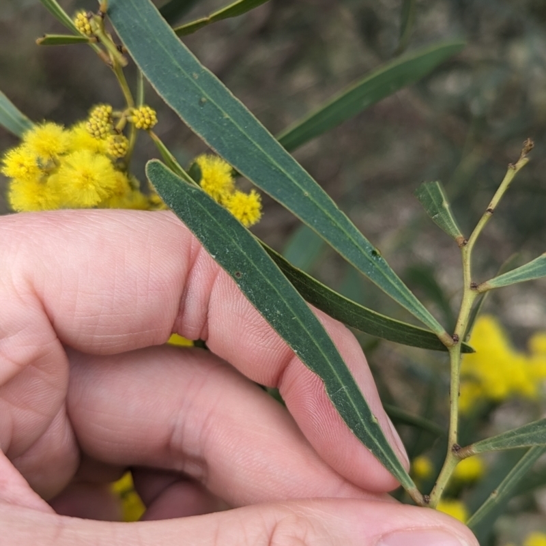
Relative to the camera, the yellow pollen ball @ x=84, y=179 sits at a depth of 5.7 inches.
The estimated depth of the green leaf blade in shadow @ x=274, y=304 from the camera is 5.1 inches.
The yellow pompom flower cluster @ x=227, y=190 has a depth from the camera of 6.0 inches.
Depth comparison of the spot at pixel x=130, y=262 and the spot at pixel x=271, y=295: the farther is the spot at pixel x=130, y=262.
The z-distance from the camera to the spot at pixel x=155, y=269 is 6.3 inches.
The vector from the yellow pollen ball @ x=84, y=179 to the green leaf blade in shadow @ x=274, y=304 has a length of 1.7 inches.
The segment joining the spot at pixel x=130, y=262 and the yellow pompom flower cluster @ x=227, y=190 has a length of 0.9 inches.
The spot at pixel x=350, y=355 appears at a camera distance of 6.3 inches.
